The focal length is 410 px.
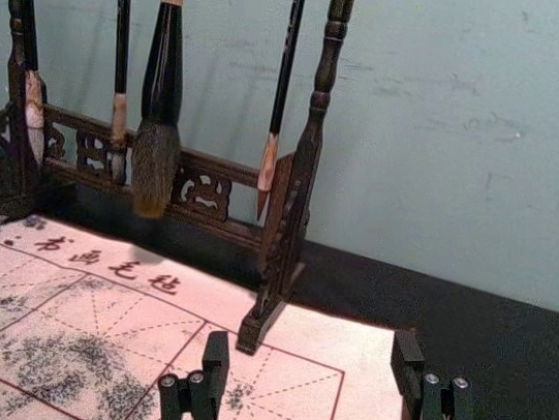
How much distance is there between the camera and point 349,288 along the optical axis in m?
0.360

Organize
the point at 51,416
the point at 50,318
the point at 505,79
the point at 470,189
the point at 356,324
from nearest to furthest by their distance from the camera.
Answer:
1. the point at 51,416
2. the point at 50,318
3. the point at 356,324
4. the point at 505,79
5. the point at 470,189

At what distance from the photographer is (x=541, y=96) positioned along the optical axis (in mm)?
334

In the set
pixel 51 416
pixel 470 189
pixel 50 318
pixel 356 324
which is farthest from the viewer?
pixel 470 189

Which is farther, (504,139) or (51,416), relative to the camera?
(504,139)

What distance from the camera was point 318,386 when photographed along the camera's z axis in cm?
25.3

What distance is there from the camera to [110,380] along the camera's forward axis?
23.3cm

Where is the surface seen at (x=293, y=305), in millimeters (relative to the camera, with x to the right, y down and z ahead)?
(12, 76, 323)

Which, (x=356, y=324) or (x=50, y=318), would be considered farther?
(x=356, y=324)

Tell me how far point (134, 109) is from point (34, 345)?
26.9 centimetres

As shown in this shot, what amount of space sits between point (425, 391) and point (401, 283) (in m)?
0.259

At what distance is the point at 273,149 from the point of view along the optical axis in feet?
0.862

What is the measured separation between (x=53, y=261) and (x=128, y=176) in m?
0.092

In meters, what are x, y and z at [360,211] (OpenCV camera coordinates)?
(0.081, 0.002, 0.408)

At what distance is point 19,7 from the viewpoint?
0.972 feet

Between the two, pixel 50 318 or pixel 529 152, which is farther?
pixel 529 152

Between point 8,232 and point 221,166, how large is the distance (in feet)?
0.675

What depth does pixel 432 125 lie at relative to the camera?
365 millimetres

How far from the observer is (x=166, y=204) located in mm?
303

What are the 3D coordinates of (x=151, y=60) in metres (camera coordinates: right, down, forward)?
(-0.081, -0.094, 0.260)

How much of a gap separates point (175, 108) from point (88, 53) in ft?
0.787

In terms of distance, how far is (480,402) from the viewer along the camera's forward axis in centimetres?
26.2

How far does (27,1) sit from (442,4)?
320 mm
